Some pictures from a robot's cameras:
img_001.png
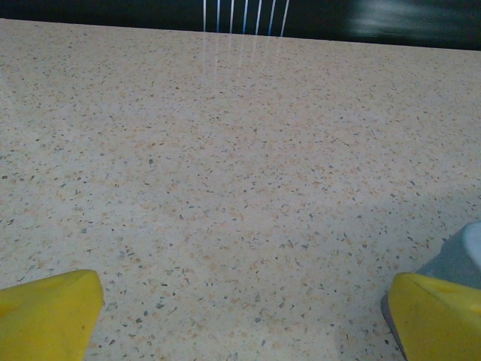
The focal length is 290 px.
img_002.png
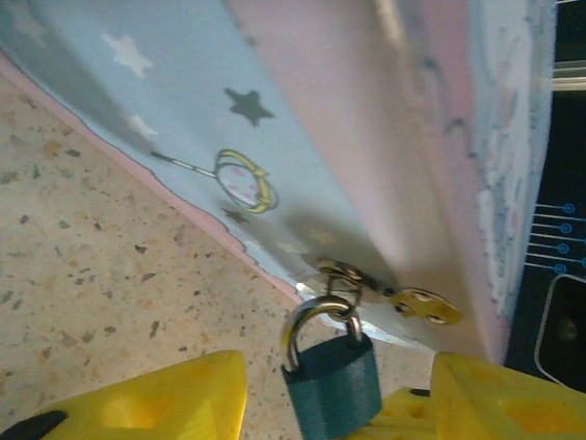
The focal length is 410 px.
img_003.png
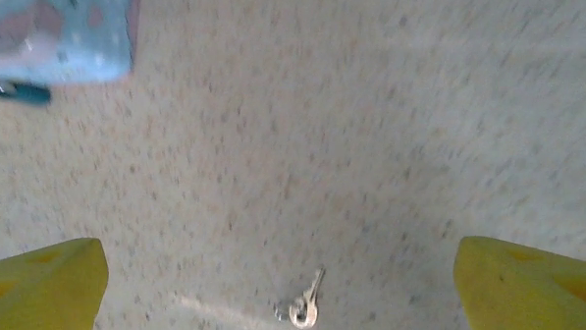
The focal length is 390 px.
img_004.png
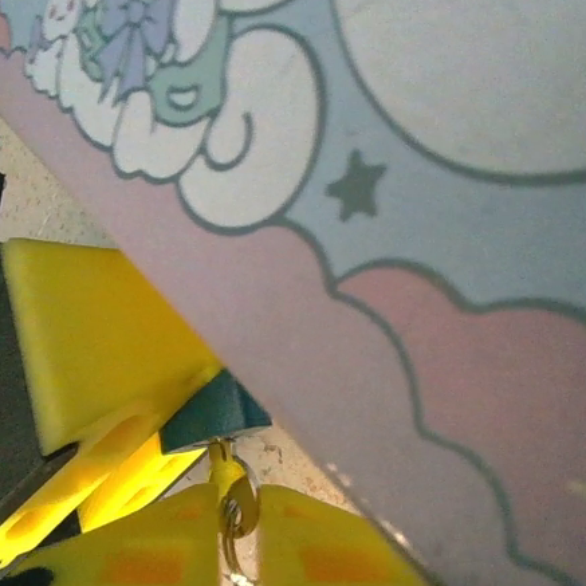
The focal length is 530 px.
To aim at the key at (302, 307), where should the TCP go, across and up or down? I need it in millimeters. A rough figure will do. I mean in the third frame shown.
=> right: 13 mm; down: 101 mm
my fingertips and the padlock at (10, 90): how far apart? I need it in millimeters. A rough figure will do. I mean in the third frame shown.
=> 248 mm
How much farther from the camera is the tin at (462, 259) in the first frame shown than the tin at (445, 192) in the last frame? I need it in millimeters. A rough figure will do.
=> 69 mm
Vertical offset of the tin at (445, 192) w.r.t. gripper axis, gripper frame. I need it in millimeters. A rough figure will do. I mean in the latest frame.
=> up: 62 mm
